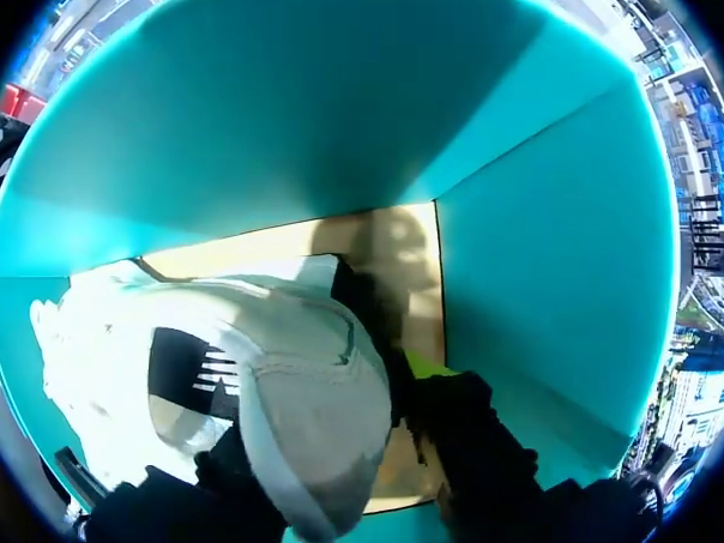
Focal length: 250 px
Q1. is the camera less than 2 inches away from pixel (507, 219)
Yes or no?
A1. no

Q2. From the camera, how far is pixel (229, 265)?
A2. 5.5 inches from the camera.

Q3. Tell me: pixel (398, 309) or pixel (379, 154), which is nearer the camera?
A3. Pretty sure it's pixel (379, 154).

